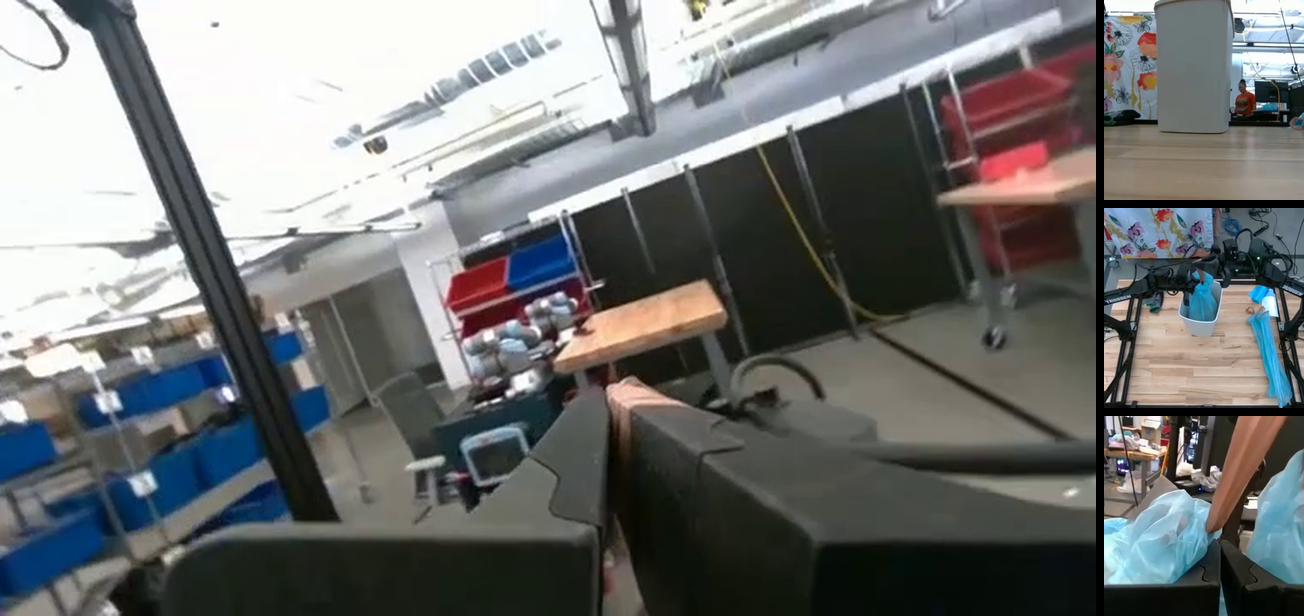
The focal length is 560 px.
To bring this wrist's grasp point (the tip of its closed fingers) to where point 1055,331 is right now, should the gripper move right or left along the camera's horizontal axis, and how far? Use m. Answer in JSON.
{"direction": "right", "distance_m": 3.128}

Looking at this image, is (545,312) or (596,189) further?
(596,189)

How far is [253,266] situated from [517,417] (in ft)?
12.260

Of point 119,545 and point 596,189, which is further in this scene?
point 596,189

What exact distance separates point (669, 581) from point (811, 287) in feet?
16.067

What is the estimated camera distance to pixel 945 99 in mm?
4015

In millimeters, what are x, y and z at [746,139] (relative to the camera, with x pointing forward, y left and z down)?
(4458, -1589, -1405)

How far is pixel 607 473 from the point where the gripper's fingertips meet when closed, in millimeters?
33

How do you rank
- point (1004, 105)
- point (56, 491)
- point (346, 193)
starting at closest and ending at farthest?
1. point (56, 491)
2. point (1004, 105)
3. point (346, 193)

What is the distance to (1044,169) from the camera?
3265mm

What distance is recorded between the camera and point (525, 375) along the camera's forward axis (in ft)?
9.220

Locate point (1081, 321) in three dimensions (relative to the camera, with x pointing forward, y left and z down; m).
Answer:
(3.392, -3.296, 0.060)

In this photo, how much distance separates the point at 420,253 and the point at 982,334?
441.6cm

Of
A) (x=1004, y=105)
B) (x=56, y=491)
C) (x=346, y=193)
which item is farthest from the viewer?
(x=346, y=193)

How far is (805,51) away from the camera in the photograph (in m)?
4.344

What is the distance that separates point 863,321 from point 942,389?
1.275 m

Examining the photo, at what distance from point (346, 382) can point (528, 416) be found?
3196mm

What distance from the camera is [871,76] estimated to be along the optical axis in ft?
13.978

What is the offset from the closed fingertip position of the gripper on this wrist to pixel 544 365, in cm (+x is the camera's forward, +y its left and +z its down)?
(269.0, 4.0, 24.7)

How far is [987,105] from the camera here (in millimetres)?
3866

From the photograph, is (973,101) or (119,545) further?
(973,101)

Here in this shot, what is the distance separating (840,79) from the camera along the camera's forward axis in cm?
430.9

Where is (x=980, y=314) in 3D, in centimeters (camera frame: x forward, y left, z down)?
(406.4, -320.1, 0.8)

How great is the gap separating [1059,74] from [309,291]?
6076 mm

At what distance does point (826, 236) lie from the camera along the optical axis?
4.409 m

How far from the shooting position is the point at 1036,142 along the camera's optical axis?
146.03 inches

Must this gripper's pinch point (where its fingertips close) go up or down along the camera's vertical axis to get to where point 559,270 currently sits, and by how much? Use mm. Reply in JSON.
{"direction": "up", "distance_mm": 270}
